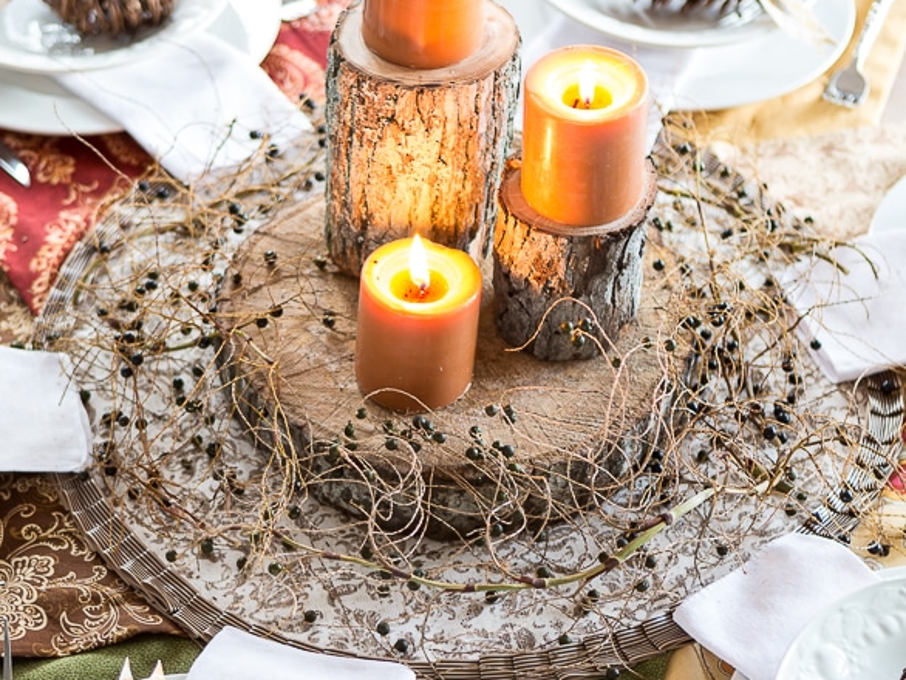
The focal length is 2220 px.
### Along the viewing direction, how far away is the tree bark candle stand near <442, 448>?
1.32 meters

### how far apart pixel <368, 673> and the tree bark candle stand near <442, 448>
0.16 meters

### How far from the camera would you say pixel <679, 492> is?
1.37 meters

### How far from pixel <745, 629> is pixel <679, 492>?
0.14 meters

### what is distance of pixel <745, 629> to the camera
1.25 meters

